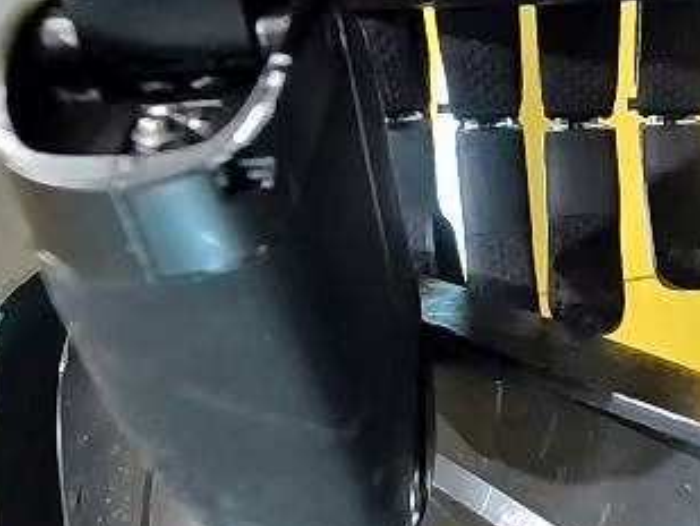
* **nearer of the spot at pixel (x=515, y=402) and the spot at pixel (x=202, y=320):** the spot at pixel (x=202, y=320)
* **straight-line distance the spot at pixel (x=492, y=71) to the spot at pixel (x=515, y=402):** 69 mm
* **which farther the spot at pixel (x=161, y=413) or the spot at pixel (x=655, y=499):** the spot at pixel (x=655, y=499)
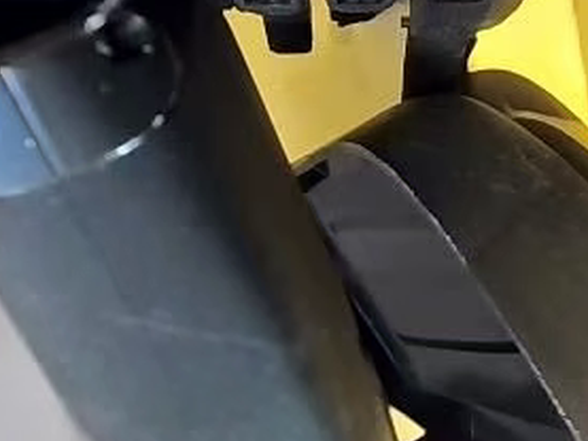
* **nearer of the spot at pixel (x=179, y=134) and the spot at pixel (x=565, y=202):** the spot at pixel (x=179, y=134)
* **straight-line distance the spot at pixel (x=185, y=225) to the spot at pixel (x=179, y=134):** 9 mm
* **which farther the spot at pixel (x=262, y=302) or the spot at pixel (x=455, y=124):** the spot at pixel (x=455, y=124)
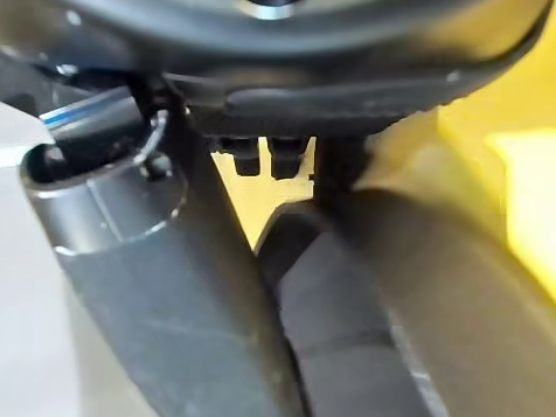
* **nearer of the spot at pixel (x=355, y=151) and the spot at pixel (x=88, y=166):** the spot at pixel (x=88, y=166)
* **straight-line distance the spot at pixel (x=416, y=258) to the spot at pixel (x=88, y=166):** 82 mm
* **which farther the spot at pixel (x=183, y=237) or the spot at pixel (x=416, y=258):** the spot at pixel (x=416, y=258)
